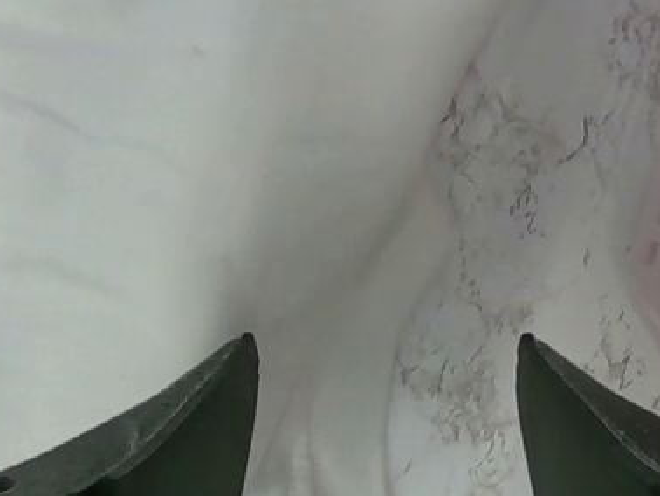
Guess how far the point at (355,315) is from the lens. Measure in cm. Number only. 17.3
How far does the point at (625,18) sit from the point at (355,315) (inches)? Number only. 4.0
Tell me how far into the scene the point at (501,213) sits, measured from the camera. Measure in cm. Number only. 17.3
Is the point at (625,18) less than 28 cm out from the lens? Yes.
